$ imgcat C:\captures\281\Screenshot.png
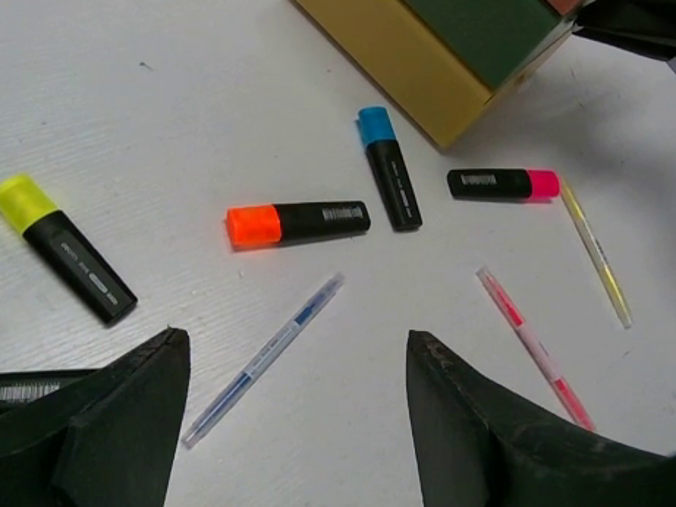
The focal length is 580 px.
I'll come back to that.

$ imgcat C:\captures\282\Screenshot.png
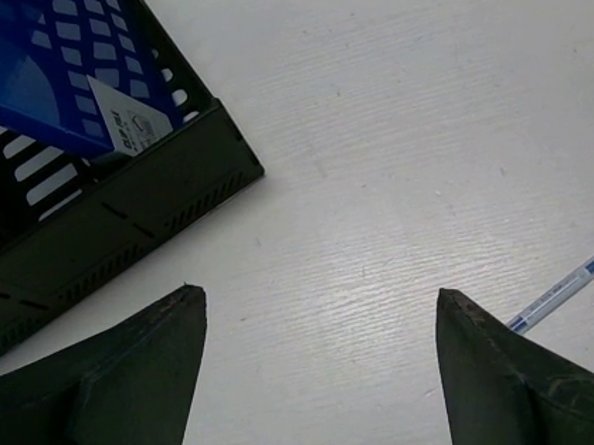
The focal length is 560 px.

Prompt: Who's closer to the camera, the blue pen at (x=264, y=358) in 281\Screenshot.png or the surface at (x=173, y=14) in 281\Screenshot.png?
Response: Of the blue pen at (x=264, y=358) in 281\Screenshot.png and the surface at (x=173, y=14) in 281\Screenshot.png, the one in front from the camera's view is the blue pen at (x=264, y=358) in 281\Screenshot.png.

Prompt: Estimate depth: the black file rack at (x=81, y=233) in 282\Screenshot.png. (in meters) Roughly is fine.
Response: The camera is separated from the black file rack at (x=81, y=233) in 282\Screenshot.png by 0.33 meters.

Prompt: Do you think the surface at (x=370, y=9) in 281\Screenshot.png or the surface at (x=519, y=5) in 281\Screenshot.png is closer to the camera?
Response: Of the surface at (x=370, y=9) in 281\Screenshot.png and the surface at (x=519, y=5) in 281\Screenshot.png, the camera is closer to the surface at (x=519, y=5) in 281\Screenshot.png.

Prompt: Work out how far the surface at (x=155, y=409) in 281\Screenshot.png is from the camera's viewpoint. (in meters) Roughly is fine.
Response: Relative to the camera, the surface at (x=155, y=409) in 281\Screenshot.png sits at a depth of 0.12 meters.

